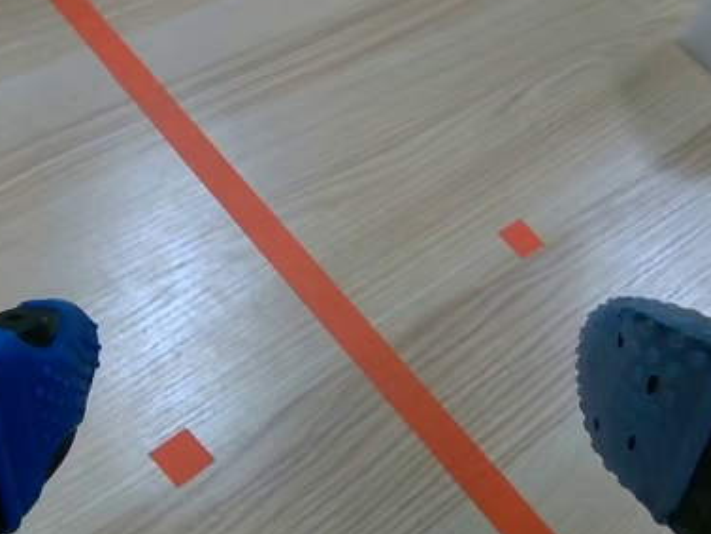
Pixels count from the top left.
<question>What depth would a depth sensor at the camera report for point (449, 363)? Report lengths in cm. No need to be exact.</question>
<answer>36 cm</answer>
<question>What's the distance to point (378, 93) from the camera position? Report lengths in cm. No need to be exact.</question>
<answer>45 cm</answer>
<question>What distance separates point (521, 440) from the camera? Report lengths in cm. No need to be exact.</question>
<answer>35 cm</answer>
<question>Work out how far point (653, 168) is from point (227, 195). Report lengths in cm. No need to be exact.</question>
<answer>26 cm</answer>
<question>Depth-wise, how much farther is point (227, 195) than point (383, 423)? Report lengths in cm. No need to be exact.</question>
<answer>5 cm</answer>
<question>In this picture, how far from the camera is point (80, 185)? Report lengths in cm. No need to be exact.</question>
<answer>37 cm</answer>
